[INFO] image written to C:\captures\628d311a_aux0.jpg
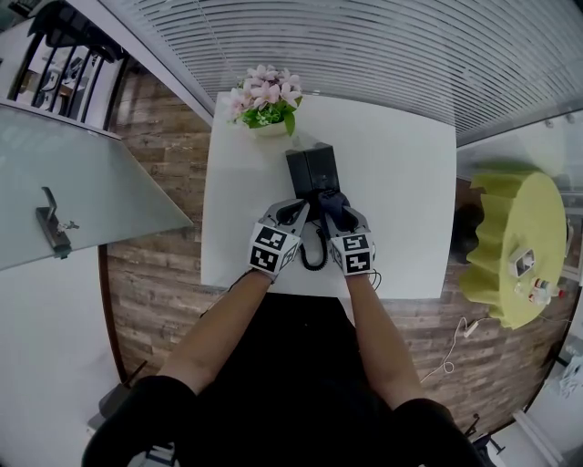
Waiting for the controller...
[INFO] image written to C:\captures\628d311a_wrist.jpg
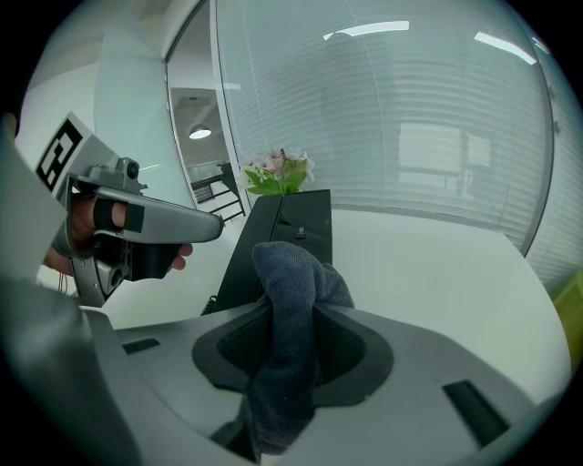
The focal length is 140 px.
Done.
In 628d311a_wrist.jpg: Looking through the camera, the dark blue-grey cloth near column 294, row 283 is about 3 inches away.
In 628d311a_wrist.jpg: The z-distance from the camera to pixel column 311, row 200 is 7 inches.
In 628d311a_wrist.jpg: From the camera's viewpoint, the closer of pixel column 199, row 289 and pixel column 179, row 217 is pixel column 179, row 217.
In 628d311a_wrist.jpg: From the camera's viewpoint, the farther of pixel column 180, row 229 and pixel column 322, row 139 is pixel column 322, row 139.
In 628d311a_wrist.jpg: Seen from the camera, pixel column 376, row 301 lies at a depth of 6 inches.
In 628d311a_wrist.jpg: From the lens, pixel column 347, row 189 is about 15 inches away.
